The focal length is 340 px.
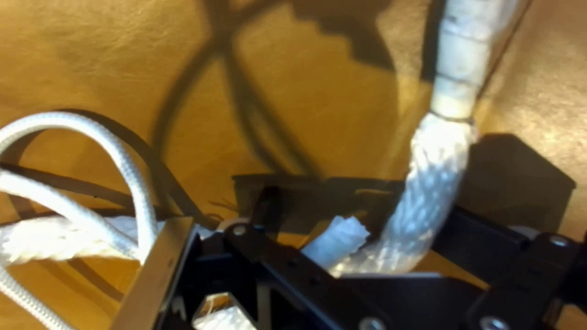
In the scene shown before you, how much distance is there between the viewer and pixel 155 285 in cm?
8.9

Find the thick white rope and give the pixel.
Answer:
(433, 188)

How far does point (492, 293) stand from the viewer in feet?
0.261

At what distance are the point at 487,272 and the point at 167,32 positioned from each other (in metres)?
0.148

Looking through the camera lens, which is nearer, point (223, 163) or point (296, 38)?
point (296, 38)

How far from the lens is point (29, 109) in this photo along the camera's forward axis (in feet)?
0.480

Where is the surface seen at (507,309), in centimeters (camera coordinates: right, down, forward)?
(4.7, 3.2, 7.4)

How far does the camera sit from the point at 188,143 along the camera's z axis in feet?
0.473

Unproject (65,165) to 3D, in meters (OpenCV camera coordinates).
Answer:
(-0.105, 0.000, 0.156)

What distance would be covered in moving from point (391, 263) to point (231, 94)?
97mm

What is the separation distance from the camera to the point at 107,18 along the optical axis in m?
0.127

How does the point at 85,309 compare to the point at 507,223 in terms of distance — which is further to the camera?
the point at 85,309

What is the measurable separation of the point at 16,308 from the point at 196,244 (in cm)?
15.0

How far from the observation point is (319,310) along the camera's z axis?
0.247ft

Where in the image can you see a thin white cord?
[136, 188]

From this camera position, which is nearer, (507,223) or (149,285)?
(149,285)

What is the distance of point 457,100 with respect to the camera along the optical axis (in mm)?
122

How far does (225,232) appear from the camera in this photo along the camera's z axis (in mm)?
116

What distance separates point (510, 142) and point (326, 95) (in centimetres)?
7.5
